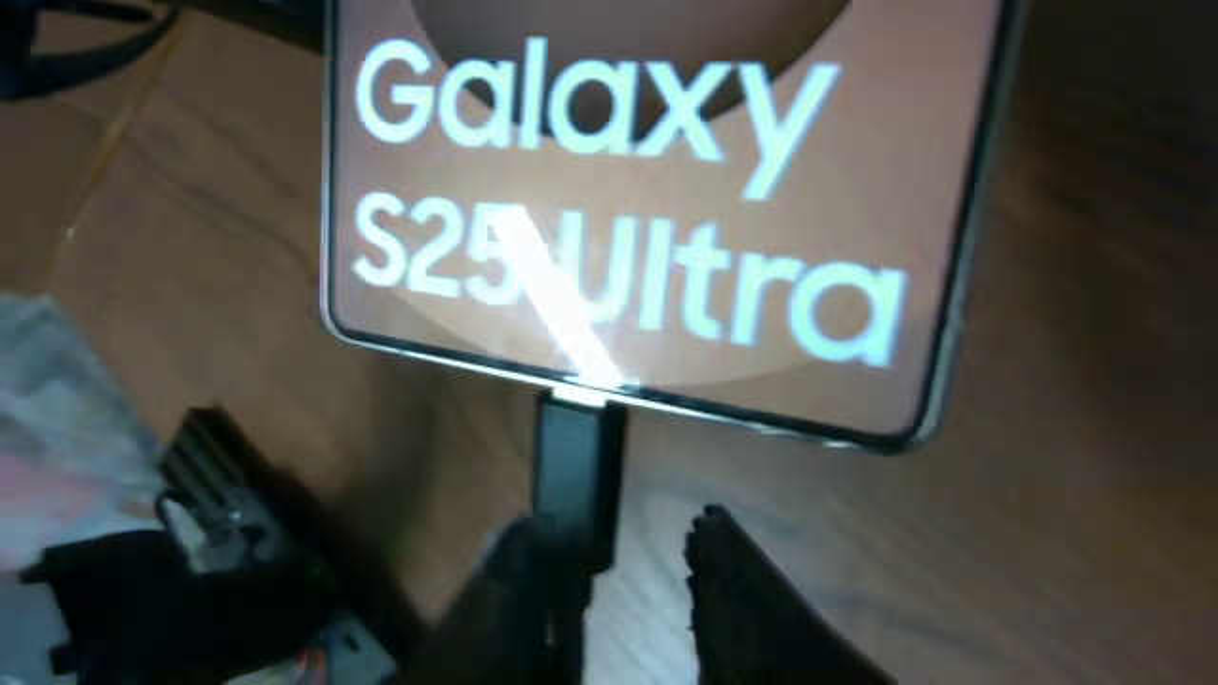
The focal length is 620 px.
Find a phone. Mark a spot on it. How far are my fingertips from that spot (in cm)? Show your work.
Where the fingertips would meet: at (601, 566), depth ≈ 9.5 cm
Phone: at (653, 183), depth ≈ 7.0 cm
Ahead = object depth − fingertip depth = 7.0 − 9.5 = -2.5 cm
Right of the fingertips ≈ 0.6 cm
Down from the fingertips ≈ -5.2 cm
Distance = √(ahead² + right² + down²) = √((-2.5)² + 0.6² + (-5.2)²) = 5.8 cm
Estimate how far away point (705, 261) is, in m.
0.07
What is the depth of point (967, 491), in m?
0.28
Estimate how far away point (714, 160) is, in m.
0.07
